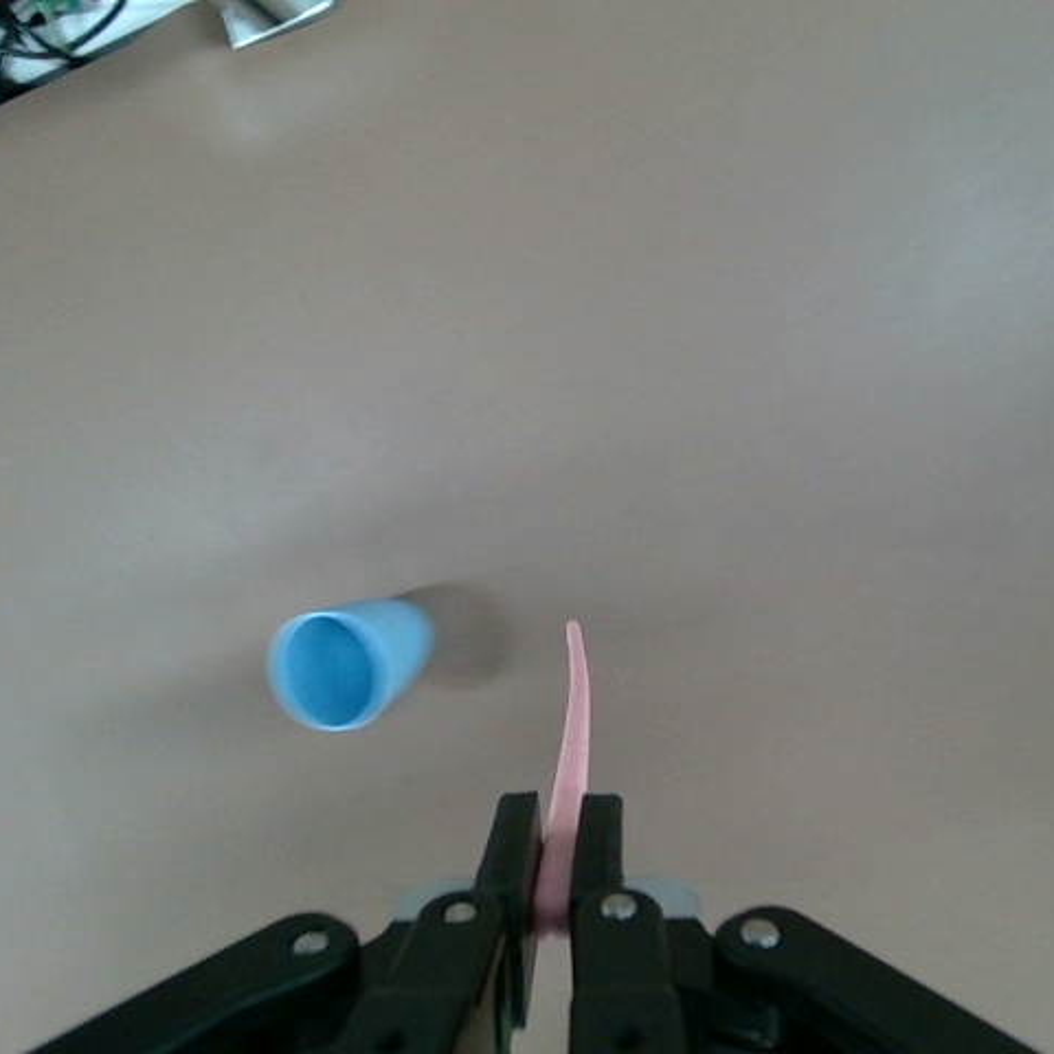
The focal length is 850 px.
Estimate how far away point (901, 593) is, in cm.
56.6
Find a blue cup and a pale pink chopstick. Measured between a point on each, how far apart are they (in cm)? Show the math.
Blue cup: pixel (343, 659), depth ≈ 60.2 cm
Pale pink chopstick: pixel (574, 767), depth ≈ 17.8 cm
Difference in the image plane ≈ 18.9 cm
Depth difference = 60.2 − 17.8 = 42.4 cm
Distance = √(difference in the image plane² + depth difference²) = √(18.9² + 42.4²) = 46.4 cm
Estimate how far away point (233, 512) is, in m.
0.65
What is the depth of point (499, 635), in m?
0.62
